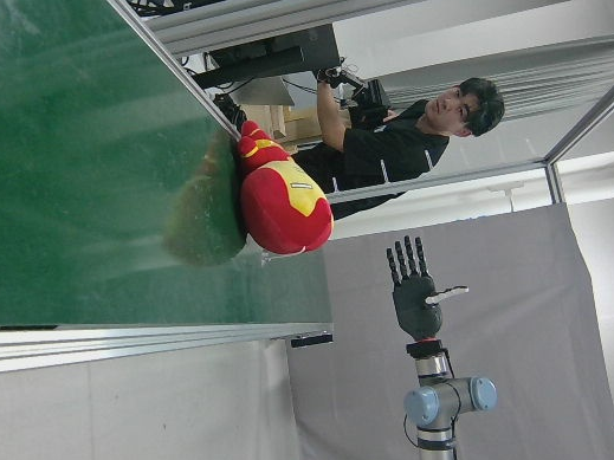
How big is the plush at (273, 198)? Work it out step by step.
True size ≈ 15.5 cm
Endpoints: (240, 164), (319, 246)
Size in pixels = √((319 − 240)² + (246 − 164)²) = 114 px
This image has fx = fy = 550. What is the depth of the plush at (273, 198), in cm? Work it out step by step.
Depth = focal length × true size / size in pixels = 550 × 15.5 / 114 = 74.8 cm
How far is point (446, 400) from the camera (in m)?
1.209
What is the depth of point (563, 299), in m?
1.624
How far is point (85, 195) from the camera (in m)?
0.339
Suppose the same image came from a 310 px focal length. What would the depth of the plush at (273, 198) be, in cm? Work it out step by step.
Depth = focal length × true size / size in pixels = 310 × 15.5 / 114 = 42.1 cm
